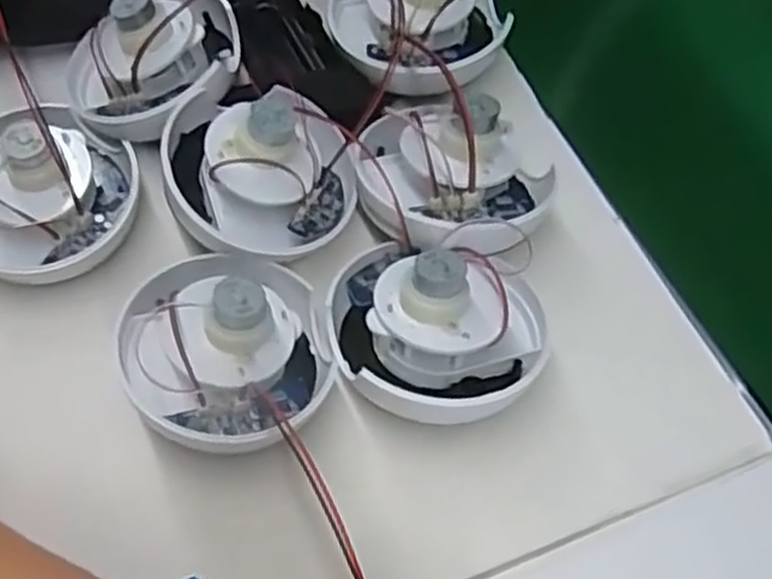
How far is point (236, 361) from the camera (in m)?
0.356
